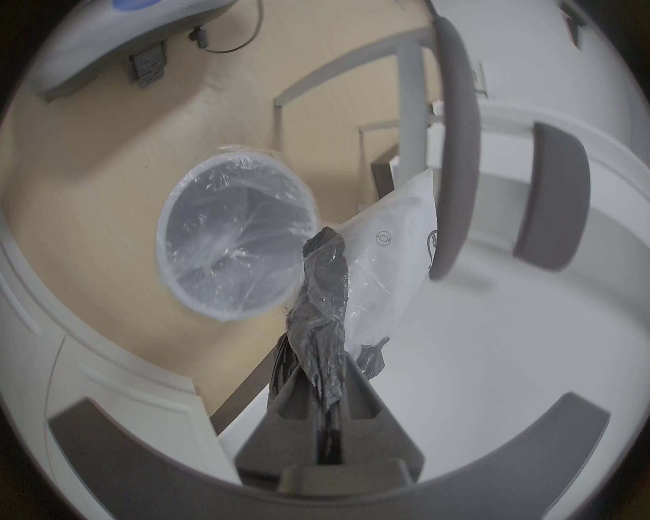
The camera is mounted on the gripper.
* **pixel (392,350) distance from viewpoint:** 0.48 m.
* **pixel (198,130) distance from viewpoint:** 0.28 m.
* **depth difference (pixel (380,133) farther than pixel (293,147)):** 0.24 m.
* **range to pixel (393,390):** 0.40 m.
* **measured distance pixel (393,390) to pixel (443,390):** 0.14 m.
* **camera-to-pixel (443,390) distance:** 0.35 m.
